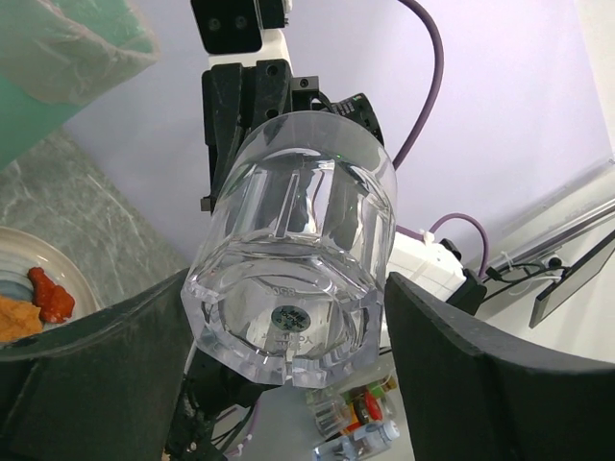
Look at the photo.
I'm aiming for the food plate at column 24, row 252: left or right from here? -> Left
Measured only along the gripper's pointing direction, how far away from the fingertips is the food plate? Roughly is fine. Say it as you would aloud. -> Seventeen centimetres
